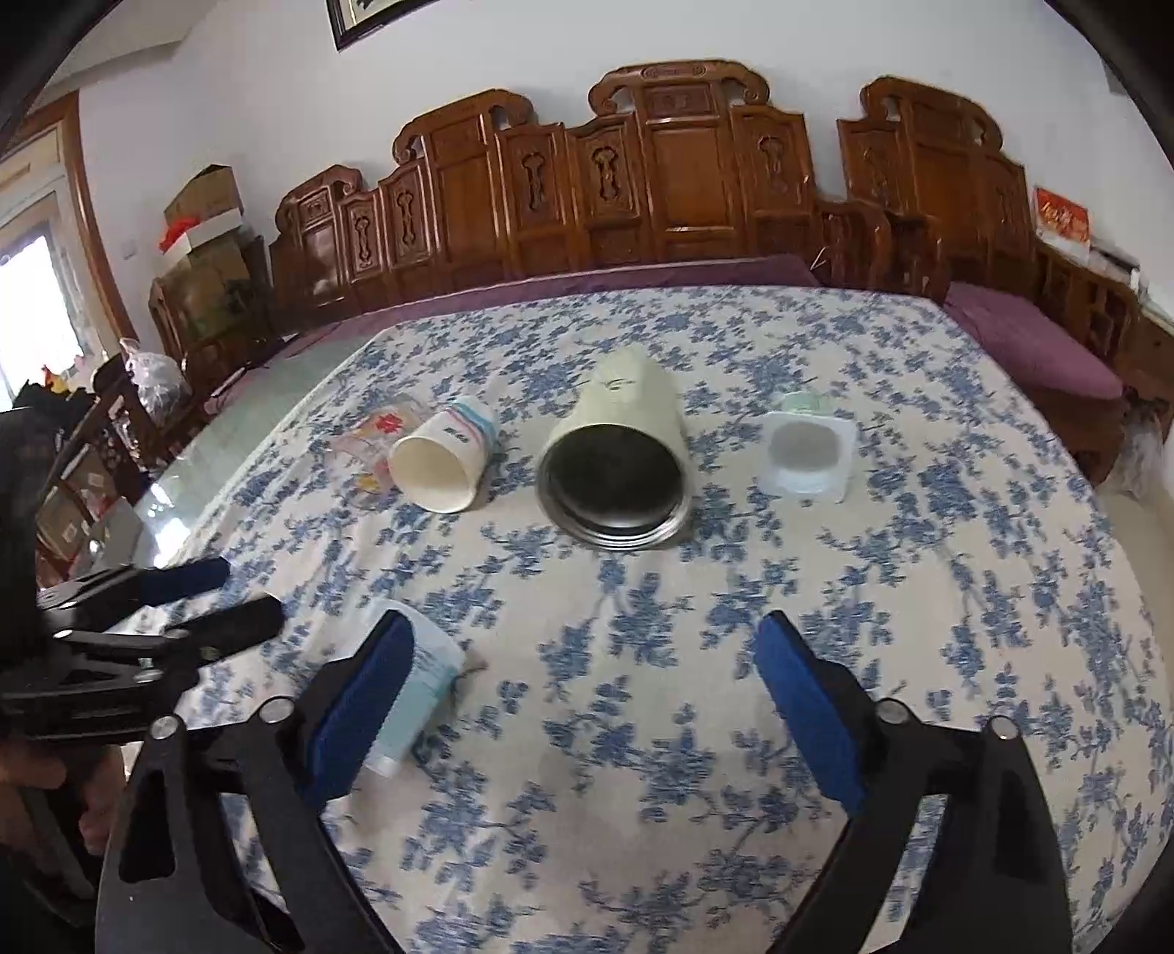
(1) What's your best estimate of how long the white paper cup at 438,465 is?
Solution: 0.095 m.
